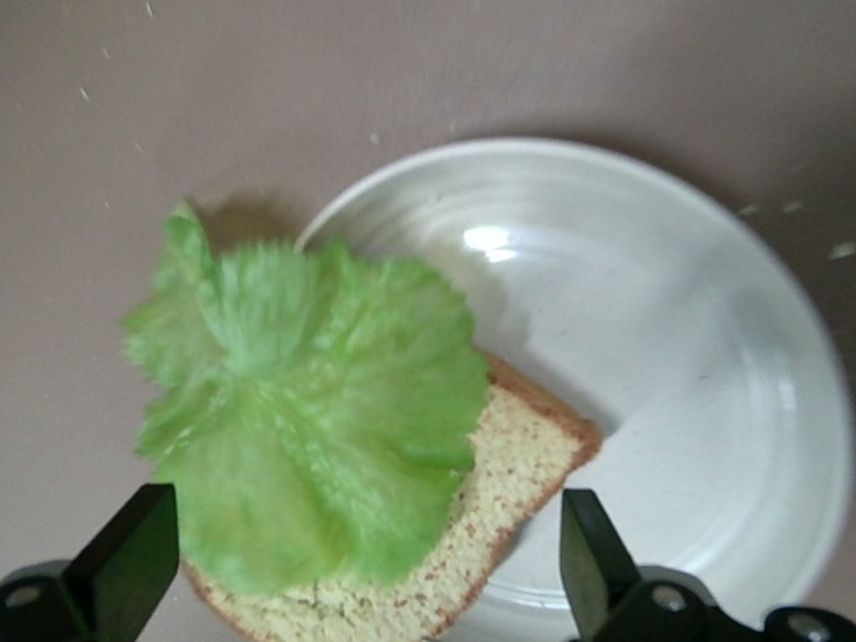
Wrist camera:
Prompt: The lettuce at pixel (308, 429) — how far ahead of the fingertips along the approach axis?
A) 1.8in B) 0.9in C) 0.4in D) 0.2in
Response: A)

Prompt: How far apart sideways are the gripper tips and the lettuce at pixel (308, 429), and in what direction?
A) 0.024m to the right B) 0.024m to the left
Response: B)

